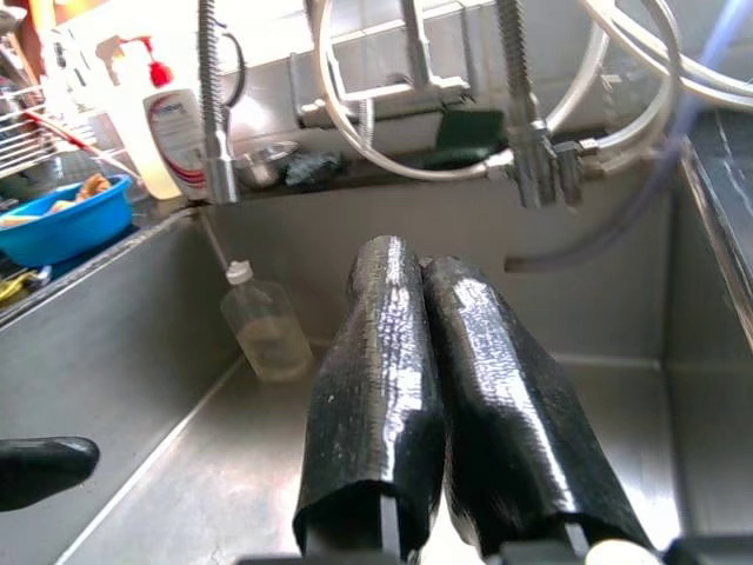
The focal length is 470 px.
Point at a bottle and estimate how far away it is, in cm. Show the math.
Pixel: (257, 311)
Endpoints: (236, 336), (291, 307)
Size in the image = √((291 − 236)² + (336 − 307)²) = 62 px
Real size ≈ 8.0 cm
Distance = focal length × real size / size in the image = 470 × 8.0 / 62 = 60.6 cm
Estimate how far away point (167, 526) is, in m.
0.462
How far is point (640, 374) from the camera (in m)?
0.453
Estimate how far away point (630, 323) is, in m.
0.445
